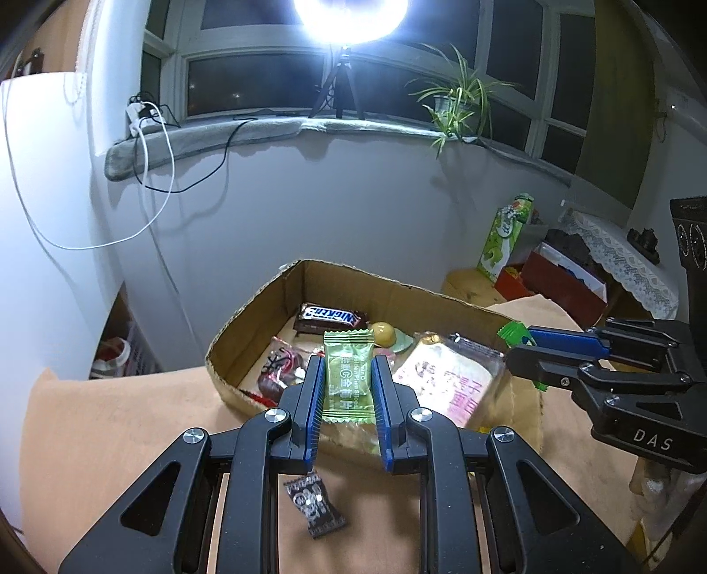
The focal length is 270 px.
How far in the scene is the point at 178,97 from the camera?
2.523 ft

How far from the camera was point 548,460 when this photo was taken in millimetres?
176

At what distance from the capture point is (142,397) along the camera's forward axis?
19.2 centimetres

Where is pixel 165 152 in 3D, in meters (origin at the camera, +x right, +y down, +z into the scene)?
(-0.354, -0.272, 0.385)

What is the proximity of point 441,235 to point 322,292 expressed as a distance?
576 mm

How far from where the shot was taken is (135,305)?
0.56 metres

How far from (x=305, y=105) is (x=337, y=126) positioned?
813 millimetres

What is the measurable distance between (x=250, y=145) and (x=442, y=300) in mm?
458

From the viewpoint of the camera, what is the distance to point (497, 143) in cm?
143.5

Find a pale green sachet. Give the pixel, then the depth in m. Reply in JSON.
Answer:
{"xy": [347, 380], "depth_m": 0.112}

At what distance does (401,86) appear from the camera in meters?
1.08

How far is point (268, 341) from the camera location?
0.27 m

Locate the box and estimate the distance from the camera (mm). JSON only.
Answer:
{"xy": [248, 327], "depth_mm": 231}

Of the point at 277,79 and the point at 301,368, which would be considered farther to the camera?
the point at 277,79

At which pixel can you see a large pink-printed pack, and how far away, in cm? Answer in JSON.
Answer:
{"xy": [451, 380], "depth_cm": 20.4}

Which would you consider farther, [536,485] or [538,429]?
[538,429]

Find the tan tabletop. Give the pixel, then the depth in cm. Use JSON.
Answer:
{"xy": [133, 411], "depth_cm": 17.8}

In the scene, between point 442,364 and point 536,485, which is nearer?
point 536,485

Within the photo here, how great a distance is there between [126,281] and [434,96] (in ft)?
3.08

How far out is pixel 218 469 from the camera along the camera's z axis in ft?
0.21

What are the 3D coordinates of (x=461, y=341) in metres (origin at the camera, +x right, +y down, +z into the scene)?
(0.109, 0.047, 0.245)

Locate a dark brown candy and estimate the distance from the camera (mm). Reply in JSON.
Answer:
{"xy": [314, 506], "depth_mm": 148}
